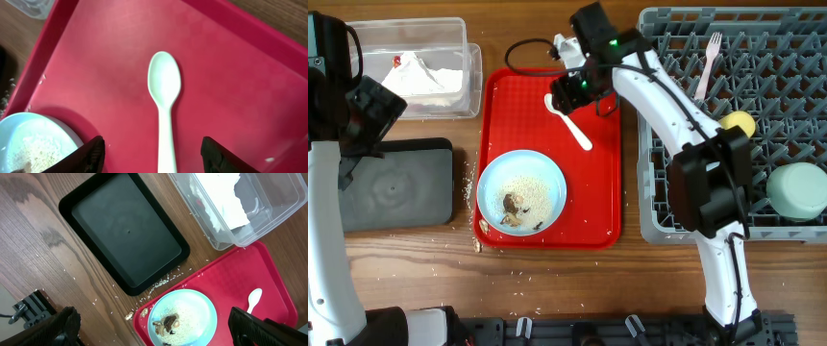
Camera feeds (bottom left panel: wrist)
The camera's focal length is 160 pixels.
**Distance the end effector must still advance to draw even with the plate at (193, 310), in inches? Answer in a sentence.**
Projected onto the approach axis, the distance from the fingertips to the plate at (193, 310) comes to 9.8 in.

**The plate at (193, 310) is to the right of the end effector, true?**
yes

